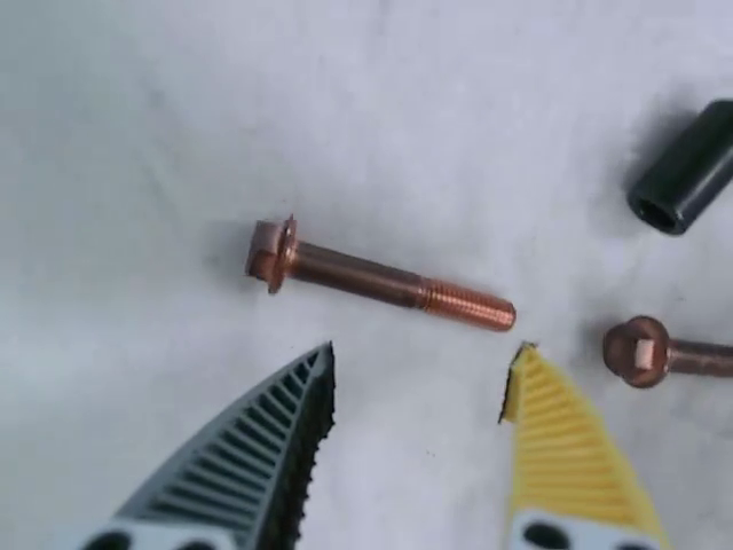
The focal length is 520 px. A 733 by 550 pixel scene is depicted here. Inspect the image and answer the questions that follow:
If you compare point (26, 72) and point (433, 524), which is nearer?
point (26, 72)

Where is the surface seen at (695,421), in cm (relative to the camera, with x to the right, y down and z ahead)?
(11.2, 5.0, 17.7)

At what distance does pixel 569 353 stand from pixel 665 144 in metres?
0.074

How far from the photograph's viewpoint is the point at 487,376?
0.163 meters

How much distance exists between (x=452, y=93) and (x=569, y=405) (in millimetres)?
96

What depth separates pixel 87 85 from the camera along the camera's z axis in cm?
13.8

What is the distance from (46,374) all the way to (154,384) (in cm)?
2.8

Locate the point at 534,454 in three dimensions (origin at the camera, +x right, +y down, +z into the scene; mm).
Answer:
(30, 33, 95)

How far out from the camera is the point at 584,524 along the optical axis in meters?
0.079

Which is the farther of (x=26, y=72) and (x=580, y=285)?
(x=580, y=285)

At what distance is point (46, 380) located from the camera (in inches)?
5.61

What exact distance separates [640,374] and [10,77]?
0.197 metres

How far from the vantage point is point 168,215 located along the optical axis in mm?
144

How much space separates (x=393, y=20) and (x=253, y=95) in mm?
47

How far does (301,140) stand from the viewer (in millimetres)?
148

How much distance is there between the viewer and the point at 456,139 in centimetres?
15.6

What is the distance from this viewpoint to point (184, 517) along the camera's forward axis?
8.3 cm

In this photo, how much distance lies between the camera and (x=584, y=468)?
0.295ft

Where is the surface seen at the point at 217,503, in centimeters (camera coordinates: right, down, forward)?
(-2.5, 3.7, 8.5)
